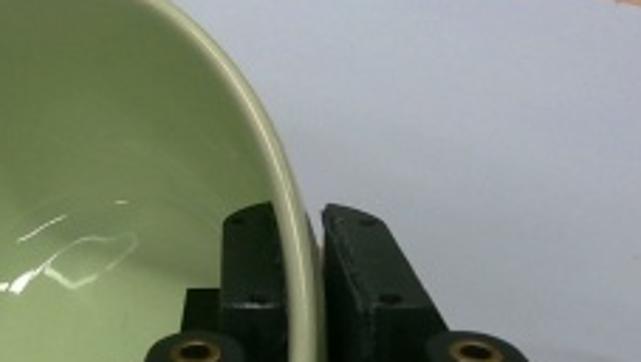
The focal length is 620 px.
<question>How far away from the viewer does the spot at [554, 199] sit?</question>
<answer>About 11.4 inches.</answer>
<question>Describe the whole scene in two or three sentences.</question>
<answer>A shiny, light green bowl-like container fills the left side of the view, with bright reflections on its inside. Two black gripper fingers at the bottom are positioned on either side of its pale rim. The background is a plain, pale bluish-grey surface.</answer>
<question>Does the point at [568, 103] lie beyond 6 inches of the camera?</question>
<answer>Yes.</answer>
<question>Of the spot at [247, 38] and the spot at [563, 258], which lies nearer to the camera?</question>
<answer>The spot at [563, 258].</answer>
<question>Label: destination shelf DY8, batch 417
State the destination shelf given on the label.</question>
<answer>Shelf DY8</answer>
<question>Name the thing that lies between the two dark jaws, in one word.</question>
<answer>Rim</answer>
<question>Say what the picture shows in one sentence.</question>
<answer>A black gripper has its fingers on either side of the rim of a green bowl-like container against a pale surface.</answer>
